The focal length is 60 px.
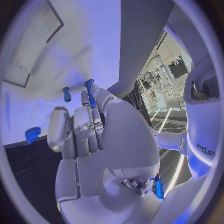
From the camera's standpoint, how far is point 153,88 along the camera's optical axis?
2.848 metres

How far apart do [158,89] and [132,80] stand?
11.252 feet

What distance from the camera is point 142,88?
9.732 feet

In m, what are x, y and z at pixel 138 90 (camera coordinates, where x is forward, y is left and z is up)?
(0.614, -0.294, 0.177)

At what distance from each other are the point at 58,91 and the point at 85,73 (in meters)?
0.057

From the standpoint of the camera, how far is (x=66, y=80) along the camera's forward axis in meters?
0.086

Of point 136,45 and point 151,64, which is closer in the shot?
point 136,45

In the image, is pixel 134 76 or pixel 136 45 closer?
pixel 136 45

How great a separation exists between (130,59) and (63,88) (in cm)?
17.3

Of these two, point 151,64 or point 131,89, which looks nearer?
point 131,89

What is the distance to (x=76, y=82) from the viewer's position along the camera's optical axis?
0.346 feet

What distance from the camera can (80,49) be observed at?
63 millimetres

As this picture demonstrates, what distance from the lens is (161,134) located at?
33.0 cm

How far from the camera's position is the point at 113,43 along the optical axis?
8.2 centimetres

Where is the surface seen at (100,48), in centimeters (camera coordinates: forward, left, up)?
(7.9, 1.5, 7.9)

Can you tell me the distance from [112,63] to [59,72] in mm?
106

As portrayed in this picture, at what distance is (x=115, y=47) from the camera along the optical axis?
9.2 cm

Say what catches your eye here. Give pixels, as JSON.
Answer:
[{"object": "blue knurled cap", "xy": [31, 134]}, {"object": "slim blue peg", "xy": [89, 92]}]
